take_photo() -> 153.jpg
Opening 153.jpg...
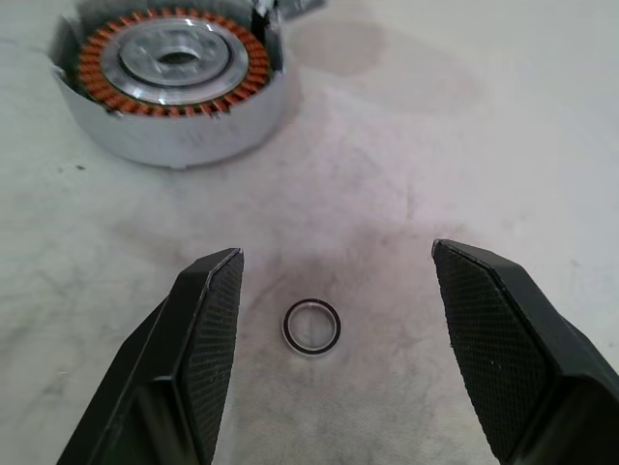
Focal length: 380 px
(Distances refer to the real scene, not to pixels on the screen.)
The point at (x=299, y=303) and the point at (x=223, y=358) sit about 4.8 cm from each other.
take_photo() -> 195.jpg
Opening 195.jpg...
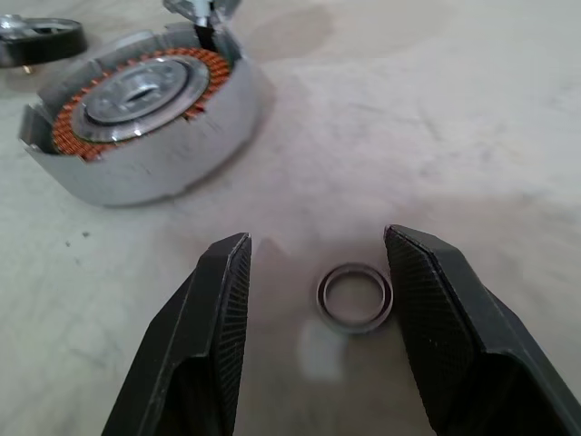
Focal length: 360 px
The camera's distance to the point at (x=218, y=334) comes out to 6.4 cm.
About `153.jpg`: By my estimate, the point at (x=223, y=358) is 8.4 cm from the camera.
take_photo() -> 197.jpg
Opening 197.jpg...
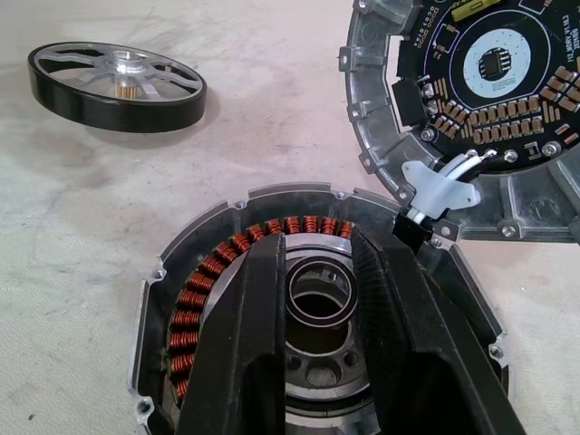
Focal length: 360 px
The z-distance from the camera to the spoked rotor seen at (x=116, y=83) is 19.0 cm.
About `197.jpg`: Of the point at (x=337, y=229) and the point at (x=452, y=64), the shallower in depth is the point at (x=452, y=64).
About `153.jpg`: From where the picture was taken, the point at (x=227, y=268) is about 9.0 cm away.
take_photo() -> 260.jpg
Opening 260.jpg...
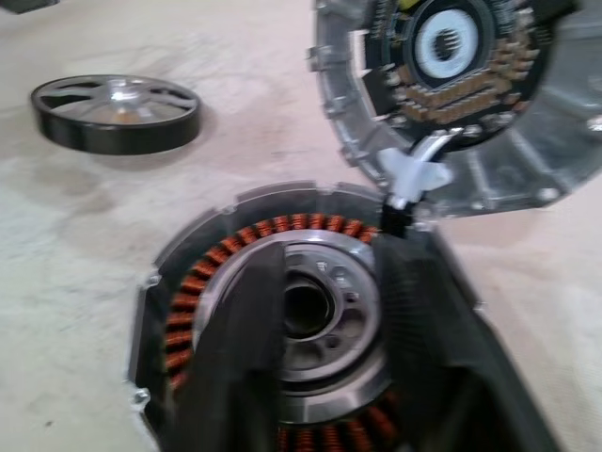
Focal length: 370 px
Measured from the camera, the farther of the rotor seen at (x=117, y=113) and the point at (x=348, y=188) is the rotor seen at (x=117, y=113).
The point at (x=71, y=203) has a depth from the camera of 18.0 cm.
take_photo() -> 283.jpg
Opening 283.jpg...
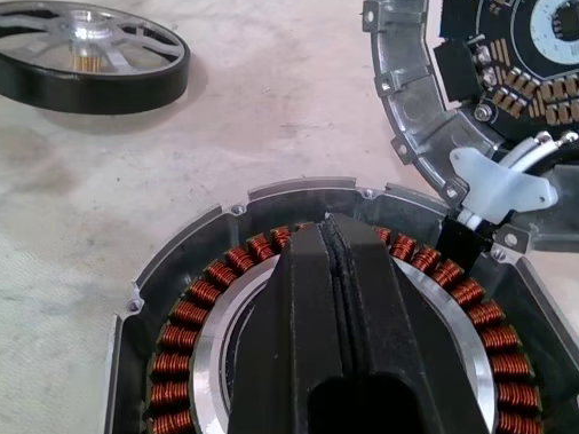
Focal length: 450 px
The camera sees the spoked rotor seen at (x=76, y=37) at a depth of 18.7 cm.
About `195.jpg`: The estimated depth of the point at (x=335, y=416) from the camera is 8.1 cm.
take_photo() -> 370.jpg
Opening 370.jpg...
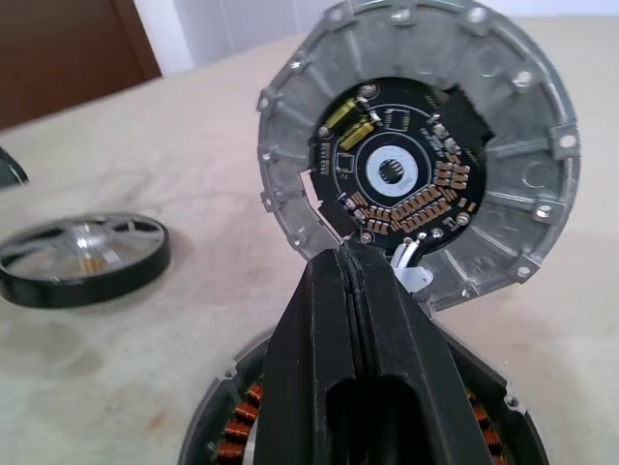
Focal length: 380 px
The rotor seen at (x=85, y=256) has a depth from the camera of 21.6 cm.
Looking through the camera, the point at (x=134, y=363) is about 16.5 cm away.
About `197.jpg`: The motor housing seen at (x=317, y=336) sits 8.9 cm from the camera.
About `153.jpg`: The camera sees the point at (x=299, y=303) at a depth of 12.9 cm.
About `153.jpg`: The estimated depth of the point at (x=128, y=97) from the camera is 14.3 cm.
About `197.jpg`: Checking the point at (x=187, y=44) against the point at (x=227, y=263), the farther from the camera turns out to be the point at (x=187, y=44).
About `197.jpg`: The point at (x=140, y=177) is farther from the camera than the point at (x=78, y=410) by 6.8 cm.
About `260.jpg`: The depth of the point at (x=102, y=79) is 22.4 cm.
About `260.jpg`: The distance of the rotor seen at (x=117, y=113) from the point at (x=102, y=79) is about 4.7 cm.
